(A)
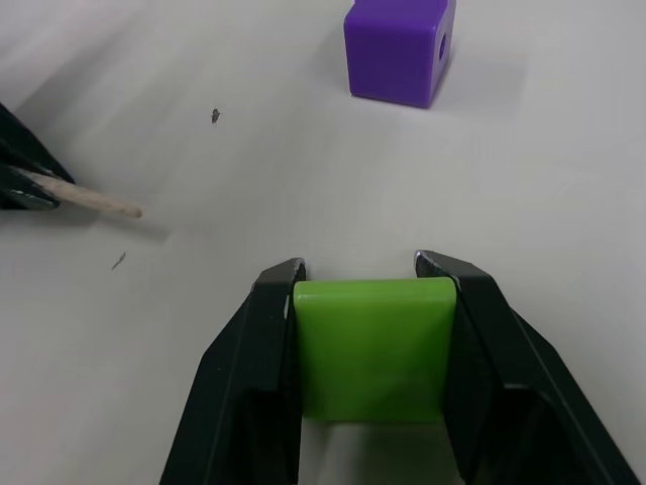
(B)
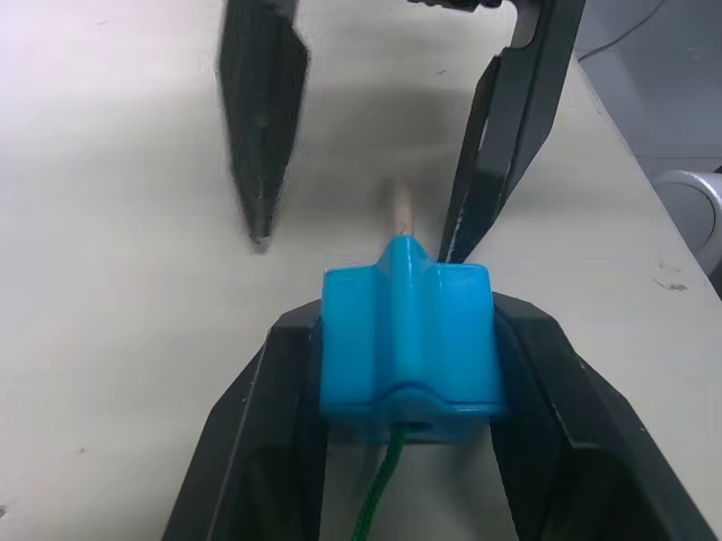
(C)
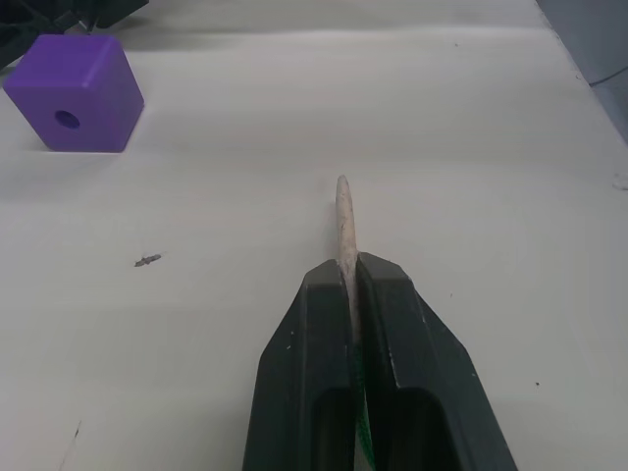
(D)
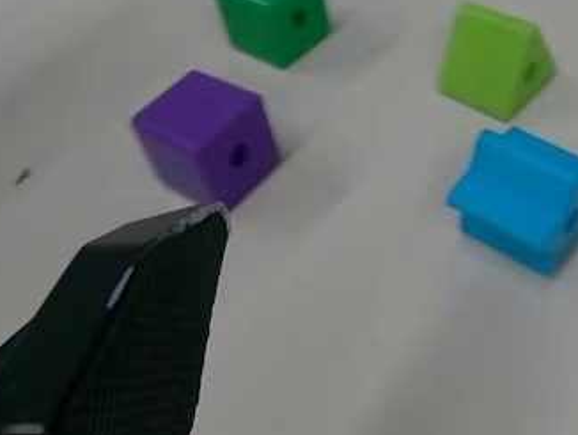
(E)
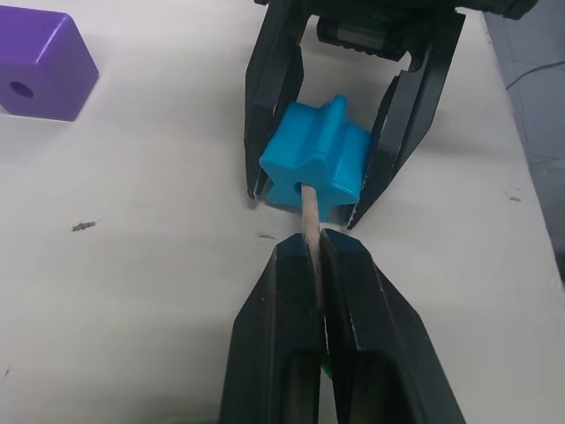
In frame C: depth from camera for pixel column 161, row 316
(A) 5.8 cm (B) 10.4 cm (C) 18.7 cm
B
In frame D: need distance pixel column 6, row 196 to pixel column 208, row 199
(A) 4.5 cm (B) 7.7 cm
B
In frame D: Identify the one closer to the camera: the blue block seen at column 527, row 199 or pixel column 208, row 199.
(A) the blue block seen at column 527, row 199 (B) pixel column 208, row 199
A
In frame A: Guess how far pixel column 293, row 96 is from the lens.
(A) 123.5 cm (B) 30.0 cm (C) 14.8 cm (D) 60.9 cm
C
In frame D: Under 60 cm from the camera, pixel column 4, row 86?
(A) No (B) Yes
B
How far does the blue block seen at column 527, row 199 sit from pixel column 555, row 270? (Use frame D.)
2.2 cm
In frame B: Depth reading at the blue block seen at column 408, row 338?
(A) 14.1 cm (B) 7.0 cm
B
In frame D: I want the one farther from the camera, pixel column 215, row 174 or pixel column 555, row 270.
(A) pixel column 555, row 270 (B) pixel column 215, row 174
B
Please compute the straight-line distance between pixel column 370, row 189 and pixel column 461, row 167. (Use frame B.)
3.2 cm
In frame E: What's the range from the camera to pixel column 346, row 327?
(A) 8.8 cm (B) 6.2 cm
B
